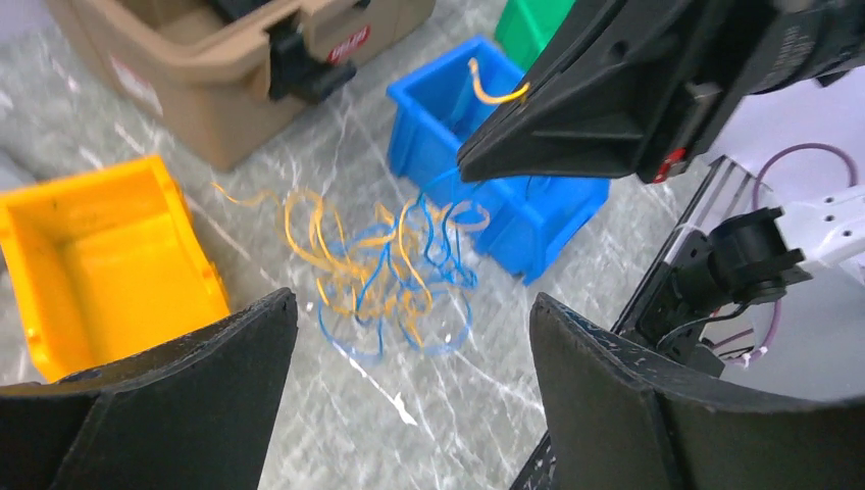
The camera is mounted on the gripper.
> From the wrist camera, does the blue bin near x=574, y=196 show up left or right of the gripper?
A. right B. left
A
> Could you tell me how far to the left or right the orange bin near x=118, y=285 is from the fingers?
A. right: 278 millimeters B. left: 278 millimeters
B
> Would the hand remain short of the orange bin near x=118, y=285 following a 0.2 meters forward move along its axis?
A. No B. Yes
A
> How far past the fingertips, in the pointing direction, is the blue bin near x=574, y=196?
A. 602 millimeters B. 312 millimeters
B
